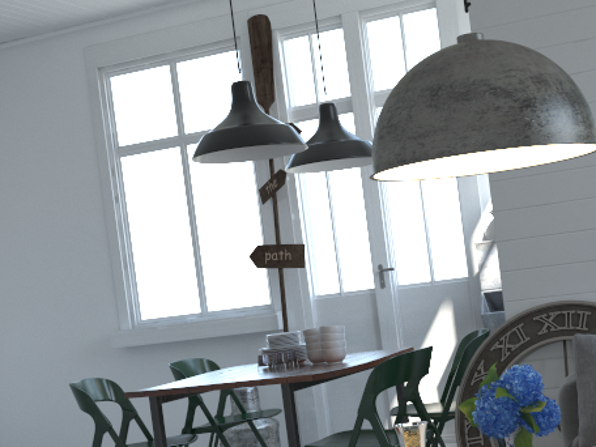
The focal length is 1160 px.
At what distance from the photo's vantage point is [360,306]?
28.0ft

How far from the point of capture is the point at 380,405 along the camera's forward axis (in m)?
8.46

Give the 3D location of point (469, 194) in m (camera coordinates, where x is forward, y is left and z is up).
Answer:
(8.12, -1.21, 0.21)

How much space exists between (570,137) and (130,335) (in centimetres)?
677

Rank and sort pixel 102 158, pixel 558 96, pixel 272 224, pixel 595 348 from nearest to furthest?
pixel 558 96 < pixel 595 348 < pixel 272 224 < pixel 102 158

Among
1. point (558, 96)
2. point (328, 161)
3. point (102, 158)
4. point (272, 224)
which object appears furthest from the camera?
point (102, 158)

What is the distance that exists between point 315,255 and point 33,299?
2.56 m

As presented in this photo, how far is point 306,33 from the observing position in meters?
8.74

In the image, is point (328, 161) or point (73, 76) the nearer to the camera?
point (328, 161)

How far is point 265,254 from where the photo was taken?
858cm

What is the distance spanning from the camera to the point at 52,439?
9.66m

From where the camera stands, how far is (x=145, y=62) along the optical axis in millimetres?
9296

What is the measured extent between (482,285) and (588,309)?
2049 mm

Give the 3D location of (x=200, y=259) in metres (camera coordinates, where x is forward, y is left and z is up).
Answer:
(9.14, 0.76, -0.29)

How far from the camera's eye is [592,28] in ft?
17.9

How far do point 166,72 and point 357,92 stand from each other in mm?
1661

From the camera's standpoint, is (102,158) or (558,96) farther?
(102,158)

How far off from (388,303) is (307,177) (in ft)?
3.78

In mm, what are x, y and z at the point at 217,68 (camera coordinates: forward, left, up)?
(9076, 607, 1177)

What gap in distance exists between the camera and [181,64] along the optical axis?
30.2 feet

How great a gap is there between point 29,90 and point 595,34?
5592 millimetres

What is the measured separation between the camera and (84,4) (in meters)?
8.95

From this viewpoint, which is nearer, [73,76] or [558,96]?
[558,96]
